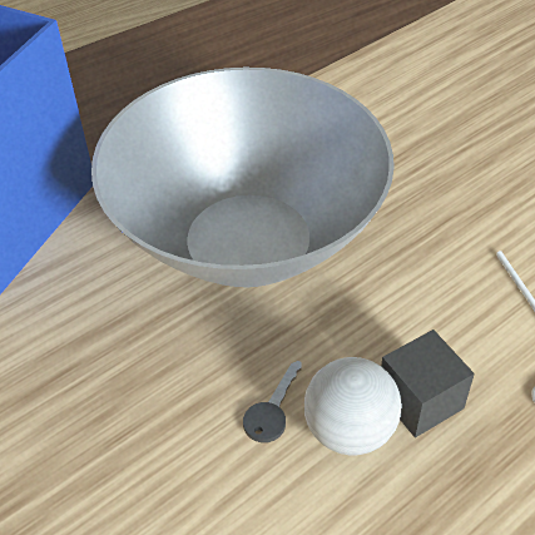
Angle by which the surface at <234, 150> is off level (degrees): 53
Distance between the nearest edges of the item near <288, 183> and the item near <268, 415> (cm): 4
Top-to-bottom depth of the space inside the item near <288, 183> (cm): 6
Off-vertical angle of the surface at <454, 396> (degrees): 0
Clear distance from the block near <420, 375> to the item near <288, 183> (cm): 5
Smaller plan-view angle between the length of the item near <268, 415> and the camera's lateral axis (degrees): 72
